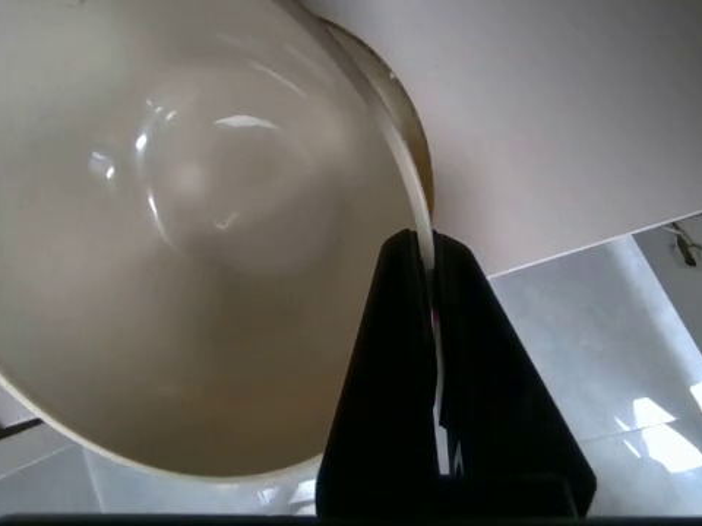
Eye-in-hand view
I'd like the distance from the camera to pixel (x=278, y=376). Report lengths in cm. Leave out the unit.
Answer: 18
I'd like the distance from the camera to pixel (x=53, y=167). Report lengths in cm. Leave out the unit.
Answer: 17
I'd like the distance from the camera to pixel (x=183, y=367). Report lengths in cm. Leave out the unit.
Answer: 19
I'd like the distance from the camera to pixel (x=171, y=110). Report lengths in cm. Leave out the unit.
Answer: 18
